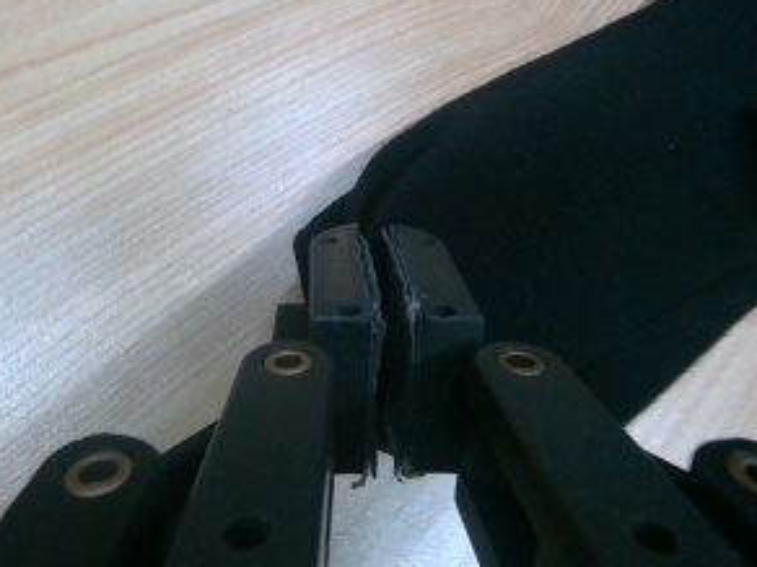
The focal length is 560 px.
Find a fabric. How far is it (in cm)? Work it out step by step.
Pixel: (633, 185)
Edge pixels: (538, 61), (745, 310)
Size in the image = √((745 − 538)² + (310 − 61)²) = 324 px
True size ≈ 9.3 cm
Distance = focal length × true size ÷ size in the image = 560 × 9.3 ÷ 324 = 16.1 cm
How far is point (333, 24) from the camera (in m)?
0.166
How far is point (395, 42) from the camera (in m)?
0.168
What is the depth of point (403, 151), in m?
0.148
